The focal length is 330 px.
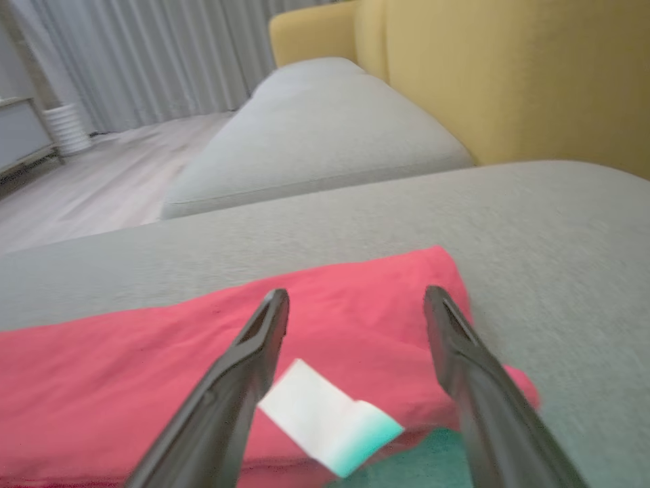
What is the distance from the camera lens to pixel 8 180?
8.432 feet

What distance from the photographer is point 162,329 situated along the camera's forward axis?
18.6 centimetres

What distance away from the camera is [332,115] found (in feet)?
2.438

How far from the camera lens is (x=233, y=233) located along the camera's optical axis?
1.051ft

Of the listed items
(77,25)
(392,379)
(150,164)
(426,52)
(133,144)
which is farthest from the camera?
(77,25)

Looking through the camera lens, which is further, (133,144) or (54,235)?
(133,144)

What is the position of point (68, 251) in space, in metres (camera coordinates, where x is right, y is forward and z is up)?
(-0.269, 0.365, -0.008)

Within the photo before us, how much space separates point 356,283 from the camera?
0.600 ft

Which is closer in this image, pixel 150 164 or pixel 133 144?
pixel 150 164

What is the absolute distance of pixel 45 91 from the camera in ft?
9.131

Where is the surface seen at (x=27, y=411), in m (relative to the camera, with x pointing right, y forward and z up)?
(-0.148, 0.165, -0.083)

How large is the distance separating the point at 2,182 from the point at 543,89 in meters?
3.405

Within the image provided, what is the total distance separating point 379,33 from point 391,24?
0.203 metres

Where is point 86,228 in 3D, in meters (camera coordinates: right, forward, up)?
(-1.013, 1.488, 0.065)

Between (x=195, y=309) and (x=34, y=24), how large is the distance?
417.3 centimetres

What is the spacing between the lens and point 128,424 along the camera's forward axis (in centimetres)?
14.0

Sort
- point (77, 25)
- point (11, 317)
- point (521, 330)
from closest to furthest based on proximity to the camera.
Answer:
point (521, 330), point (11, 317), point (77, 25)

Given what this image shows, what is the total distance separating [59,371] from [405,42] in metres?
1.186

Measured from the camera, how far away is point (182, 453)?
0.056m

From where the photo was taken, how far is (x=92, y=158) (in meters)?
2.684

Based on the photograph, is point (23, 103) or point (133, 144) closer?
point (23, 103)

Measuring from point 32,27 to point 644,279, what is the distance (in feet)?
14.033

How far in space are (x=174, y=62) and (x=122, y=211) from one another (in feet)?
7.752
